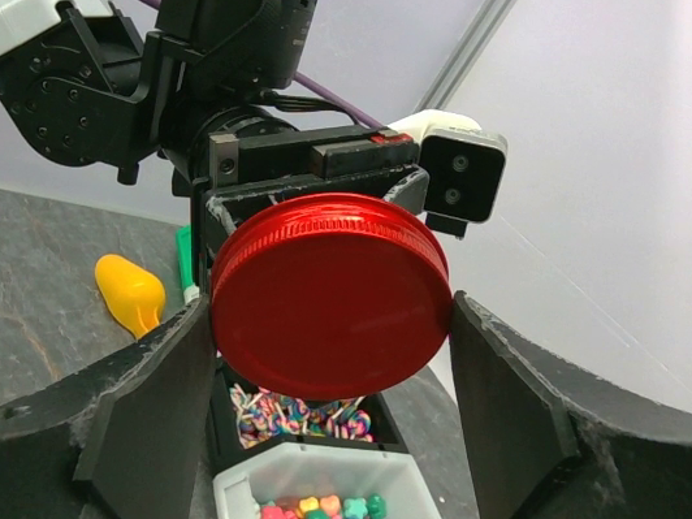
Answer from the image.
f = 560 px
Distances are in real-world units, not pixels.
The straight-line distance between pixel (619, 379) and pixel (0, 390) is 25.9 inches.
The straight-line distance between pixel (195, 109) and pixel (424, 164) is 4.6 inches.
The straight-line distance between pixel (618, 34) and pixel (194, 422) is 32.2 inches.
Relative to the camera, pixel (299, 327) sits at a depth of 5.7 inches.
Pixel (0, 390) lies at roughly 17.7 inches from the camera.
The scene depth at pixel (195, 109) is 10.9 inches.
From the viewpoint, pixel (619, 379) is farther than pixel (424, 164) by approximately 16.2 inches.
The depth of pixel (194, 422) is 5.0 inches.
